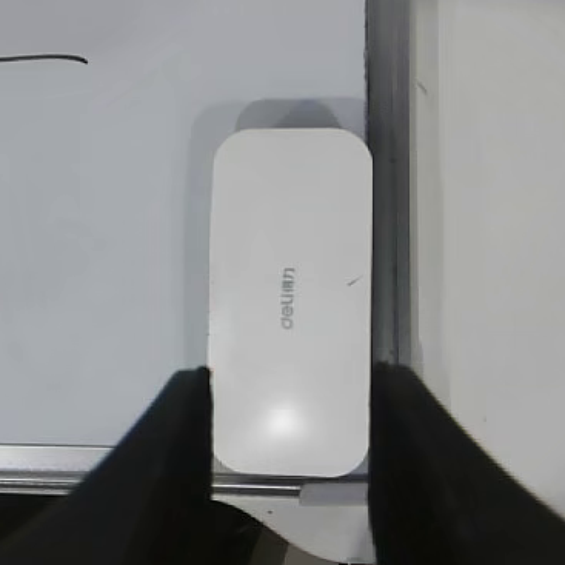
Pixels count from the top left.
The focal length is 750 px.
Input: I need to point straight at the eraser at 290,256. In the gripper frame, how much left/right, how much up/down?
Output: 0.5 centimetres to the right; 4.4 centimetres down
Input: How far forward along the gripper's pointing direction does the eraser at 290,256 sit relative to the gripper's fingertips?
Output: 15.9 centimetres
